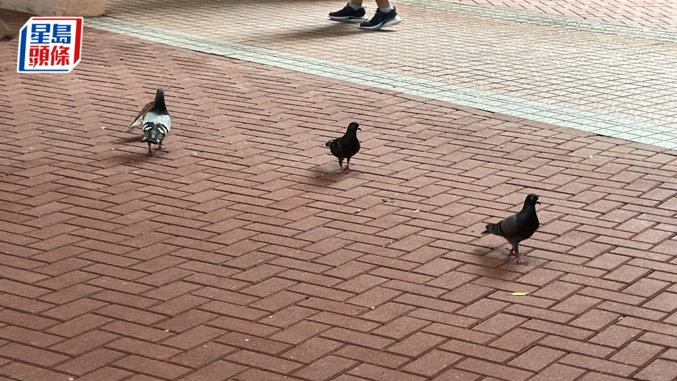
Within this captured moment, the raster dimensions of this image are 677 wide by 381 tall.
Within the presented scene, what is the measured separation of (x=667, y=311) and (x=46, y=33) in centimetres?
910

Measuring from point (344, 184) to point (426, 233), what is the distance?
3.36 feet

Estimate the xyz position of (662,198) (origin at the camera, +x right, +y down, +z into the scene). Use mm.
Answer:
(2325, 59, 6449)

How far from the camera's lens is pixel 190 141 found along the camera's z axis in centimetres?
745

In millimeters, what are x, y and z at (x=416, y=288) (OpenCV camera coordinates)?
(443, 552, 5078)

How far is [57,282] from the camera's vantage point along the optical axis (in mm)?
4996

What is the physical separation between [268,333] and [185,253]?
114 cm

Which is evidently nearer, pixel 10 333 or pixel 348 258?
pixel 10 333

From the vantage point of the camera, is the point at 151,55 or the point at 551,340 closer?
the point at 551,340

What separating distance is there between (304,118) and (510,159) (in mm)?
1958

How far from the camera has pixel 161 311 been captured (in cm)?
472

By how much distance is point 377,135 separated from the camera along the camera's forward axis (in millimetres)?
7738

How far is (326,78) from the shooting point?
9508 mm

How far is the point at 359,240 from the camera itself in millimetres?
5688

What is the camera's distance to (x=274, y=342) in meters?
4.44

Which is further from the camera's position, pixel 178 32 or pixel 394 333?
pixel 178 32

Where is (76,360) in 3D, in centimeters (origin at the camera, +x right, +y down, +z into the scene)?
(-123, 80, 421)

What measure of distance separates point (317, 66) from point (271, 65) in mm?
508

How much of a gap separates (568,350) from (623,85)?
18.9ft

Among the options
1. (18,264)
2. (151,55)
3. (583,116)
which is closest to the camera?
(18,264)

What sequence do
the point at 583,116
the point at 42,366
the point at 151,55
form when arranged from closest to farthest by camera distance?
1. the point at 42,366
2. the point at 583,116
3. the point at 151,55

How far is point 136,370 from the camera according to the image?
4137 millimetres

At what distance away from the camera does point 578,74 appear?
10.0 m
